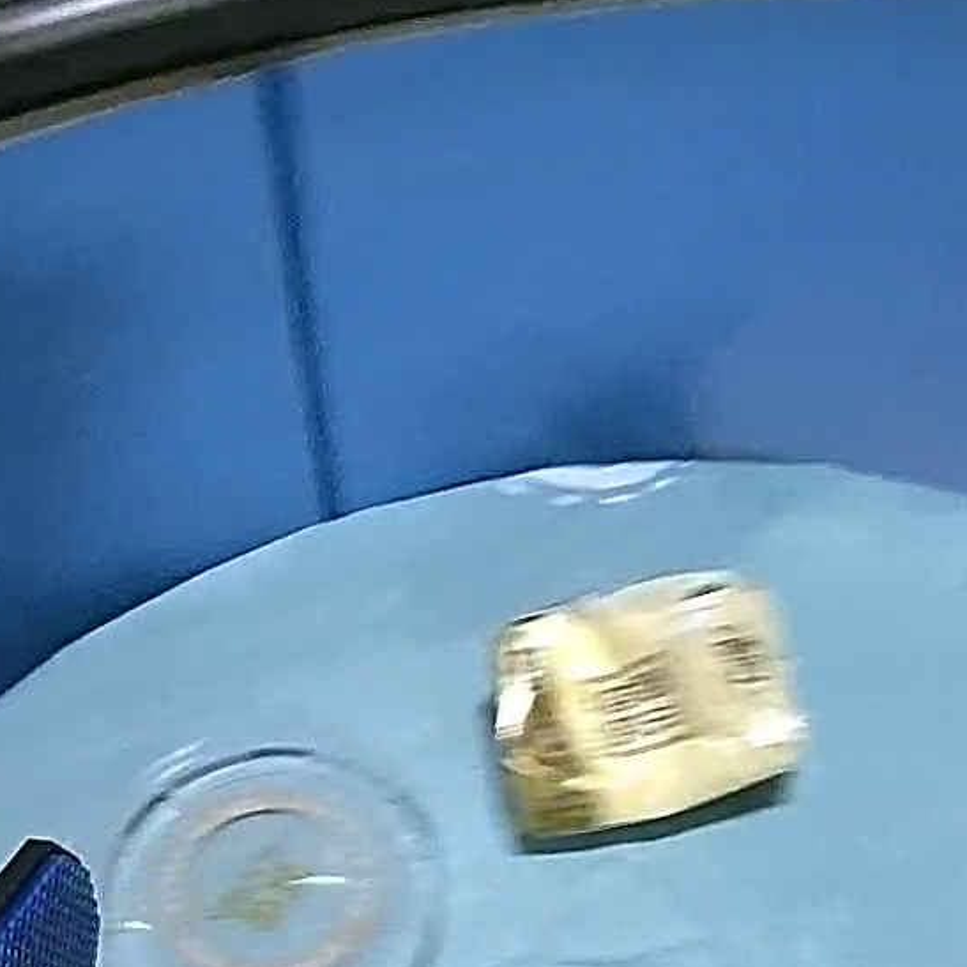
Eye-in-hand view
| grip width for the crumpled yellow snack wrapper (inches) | 3 |
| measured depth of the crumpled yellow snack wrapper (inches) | 10 |
